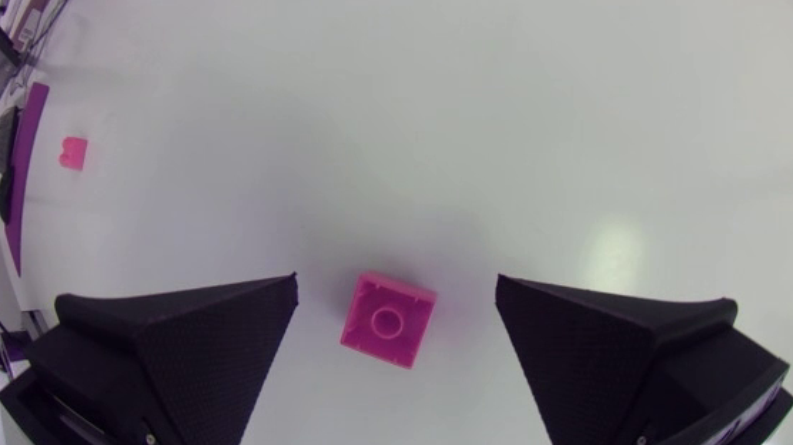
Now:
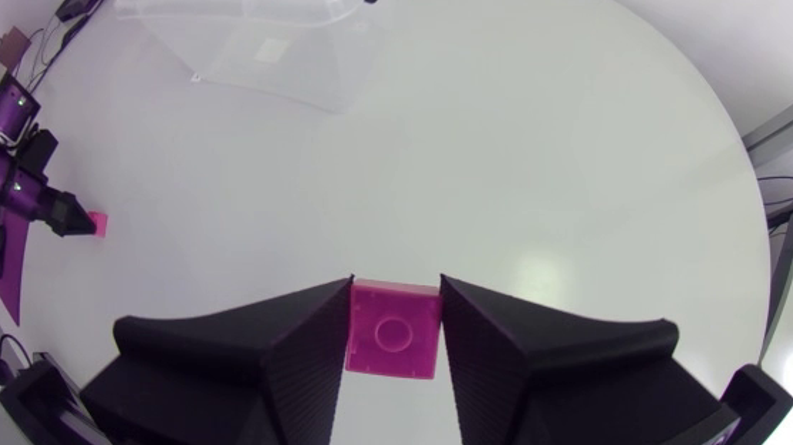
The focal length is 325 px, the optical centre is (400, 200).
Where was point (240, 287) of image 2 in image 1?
[229, 259]
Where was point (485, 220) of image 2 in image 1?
[678, 175]
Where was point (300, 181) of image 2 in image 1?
[351, 68]
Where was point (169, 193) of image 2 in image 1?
[149, 103]
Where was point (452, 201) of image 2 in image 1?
[634, 132]
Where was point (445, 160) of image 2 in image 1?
[617, 59]
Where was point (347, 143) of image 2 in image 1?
[444, 8]
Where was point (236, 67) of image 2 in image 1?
out of view
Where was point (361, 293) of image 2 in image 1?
on the gripper
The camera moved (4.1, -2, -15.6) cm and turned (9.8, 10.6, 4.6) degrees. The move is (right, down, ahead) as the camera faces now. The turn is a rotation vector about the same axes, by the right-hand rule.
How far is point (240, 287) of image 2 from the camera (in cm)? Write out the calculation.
Match in image 1: (229, 259)
Lens distortion: too large to triangulate
Depth ≈ 28.9 cm
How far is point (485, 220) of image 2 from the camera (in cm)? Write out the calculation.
Match in image 1: (678, 175)
Lens distortion: too large to triangulate
Depth ≈ 31.2 cm
